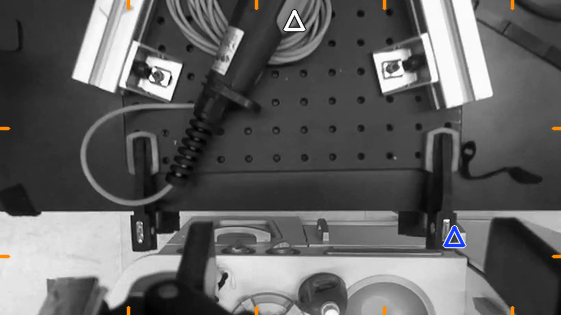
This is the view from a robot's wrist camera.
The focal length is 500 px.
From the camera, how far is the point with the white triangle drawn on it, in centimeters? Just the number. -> 43.1
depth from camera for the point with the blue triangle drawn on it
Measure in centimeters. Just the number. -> 46.1
